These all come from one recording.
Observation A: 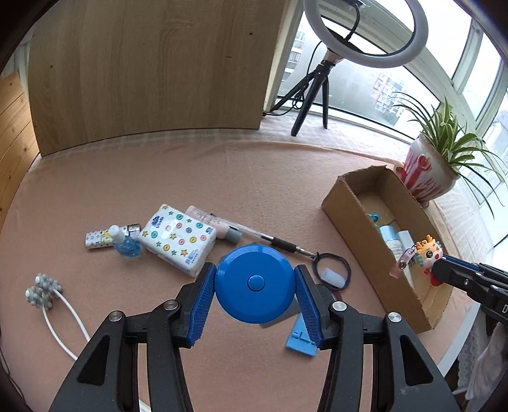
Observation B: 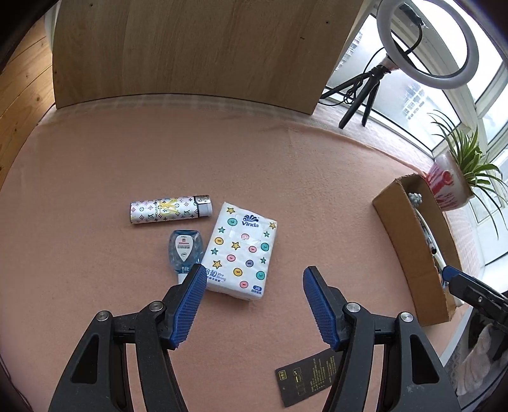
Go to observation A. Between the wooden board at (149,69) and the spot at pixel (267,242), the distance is 361 millimetres.
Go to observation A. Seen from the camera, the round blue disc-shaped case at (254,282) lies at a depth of 107 millimetres.
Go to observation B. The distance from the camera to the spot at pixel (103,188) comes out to 174 millimetres.
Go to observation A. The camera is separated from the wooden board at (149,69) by 241 millimetres.
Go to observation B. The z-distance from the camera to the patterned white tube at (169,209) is 179 millimetres.
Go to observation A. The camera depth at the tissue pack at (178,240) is 193 millimetres.
